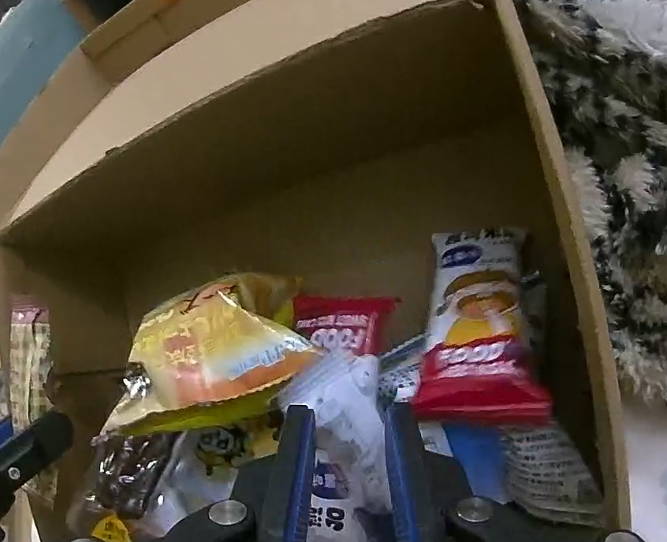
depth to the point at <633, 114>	7.1 inches
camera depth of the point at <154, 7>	11.7 inches
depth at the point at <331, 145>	8.6 inches
